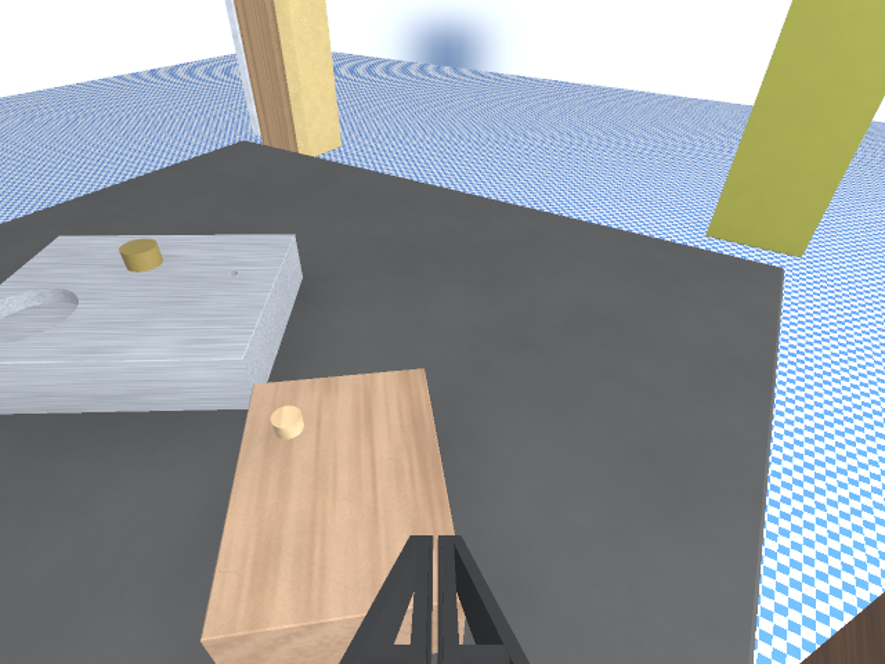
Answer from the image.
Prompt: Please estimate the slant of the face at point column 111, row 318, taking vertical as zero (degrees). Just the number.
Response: 90

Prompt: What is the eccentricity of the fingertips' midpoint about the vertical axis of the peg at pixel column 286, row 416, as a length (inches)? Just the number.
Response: 4

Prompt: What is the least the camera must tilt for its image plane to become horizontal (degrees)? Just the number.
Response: 52

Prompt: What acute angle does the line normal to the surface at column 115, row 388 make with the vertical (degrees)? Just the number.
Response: 90

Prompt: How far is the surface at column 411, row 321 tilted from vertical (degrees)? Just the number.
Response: 90

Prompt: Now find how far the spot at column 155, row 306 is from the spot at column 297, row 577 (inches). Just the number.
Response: 7

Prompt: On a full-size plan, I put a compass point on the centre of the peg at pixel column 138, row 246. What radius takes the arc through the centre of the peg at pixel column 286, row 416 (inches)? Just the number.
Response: 7

